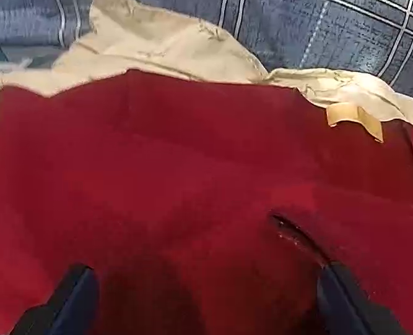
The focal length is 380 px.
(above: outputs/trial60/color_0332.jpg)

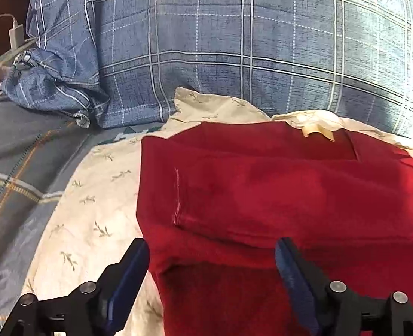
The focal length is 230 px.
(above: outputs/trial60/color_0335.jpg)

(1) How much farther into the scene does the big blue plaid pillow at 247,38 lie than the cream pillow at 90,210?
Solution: 8.7 cm.
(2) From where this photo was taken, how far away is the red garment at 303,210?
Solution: 18.2 cm.
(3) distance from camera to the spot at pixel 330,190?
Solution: 19.6 cm.
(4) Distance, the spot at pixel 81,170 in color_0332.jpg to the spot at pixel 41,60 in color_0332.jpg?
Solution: 18.2 cm.
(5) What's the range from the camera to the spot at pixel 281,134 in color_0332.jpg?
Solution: 22.6 cm.
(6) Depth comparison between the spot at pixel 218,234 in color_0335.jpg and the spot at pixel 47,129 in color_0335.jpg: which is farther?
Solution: The spot at pixel 47,129 in color_0335.jpg.
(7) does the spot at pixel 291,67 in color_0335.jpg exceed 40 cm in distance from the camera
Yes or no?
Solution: No.
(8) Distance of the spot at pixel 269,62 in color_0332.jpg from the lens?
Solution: 31.2 cm.
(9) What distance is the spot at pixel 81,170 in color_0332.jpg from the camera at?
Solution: 15.5 cm.
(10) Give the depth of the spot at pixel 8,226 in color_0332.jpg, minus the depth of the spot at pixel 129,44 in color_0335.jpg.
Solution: -19.6 cm.
